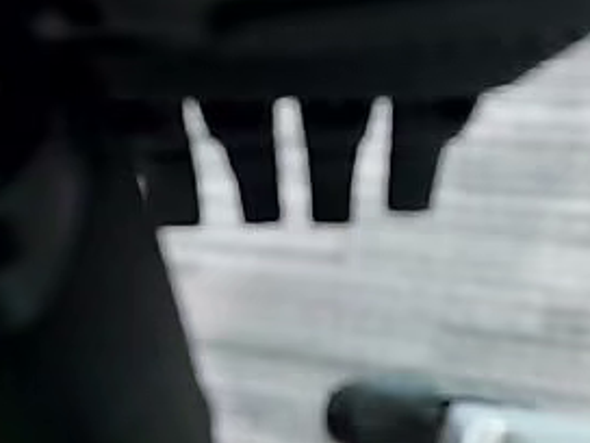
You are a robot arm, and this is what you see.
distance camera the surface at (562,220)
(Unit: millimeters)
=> 572
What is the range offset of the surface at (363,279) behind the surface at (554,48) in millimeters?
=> 544
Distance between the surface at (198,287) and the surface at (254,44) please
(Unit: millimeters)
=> 610
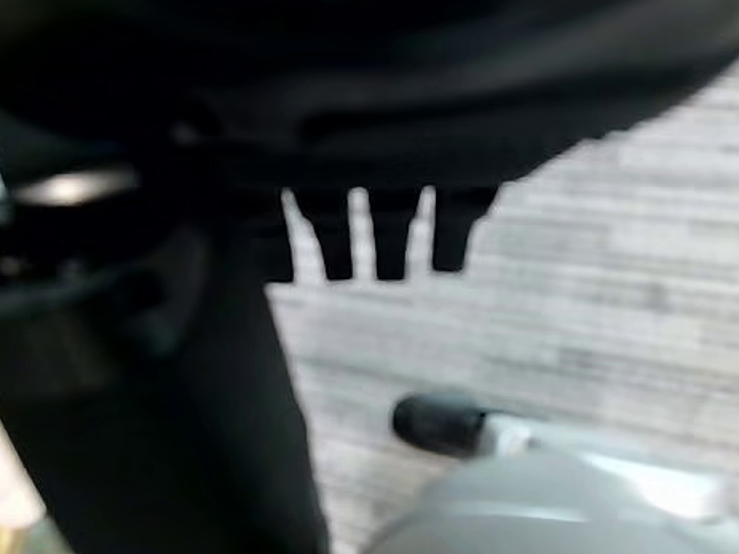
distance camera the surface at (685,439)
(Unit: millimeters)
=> 497
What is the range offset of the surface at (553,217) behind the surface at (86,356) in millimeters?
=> 524
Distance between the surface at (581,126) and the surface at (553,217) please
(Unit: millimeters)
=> 559
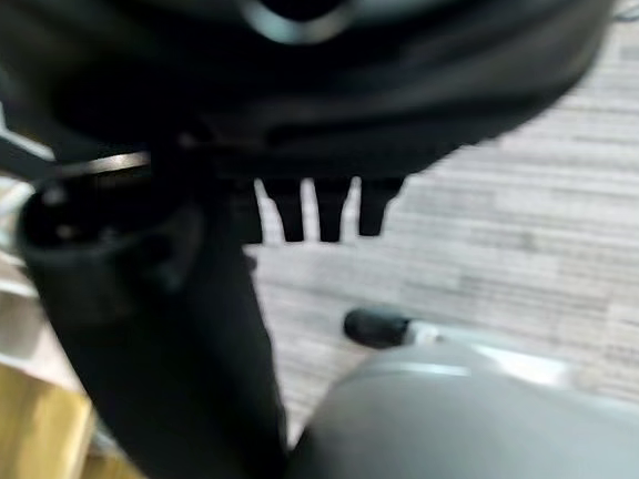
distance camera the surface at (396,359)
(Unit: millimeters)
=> 161
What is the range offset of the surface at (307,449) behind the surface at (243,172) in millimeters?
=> 39
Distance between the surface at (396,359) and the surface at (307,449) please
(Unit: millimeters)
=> 67
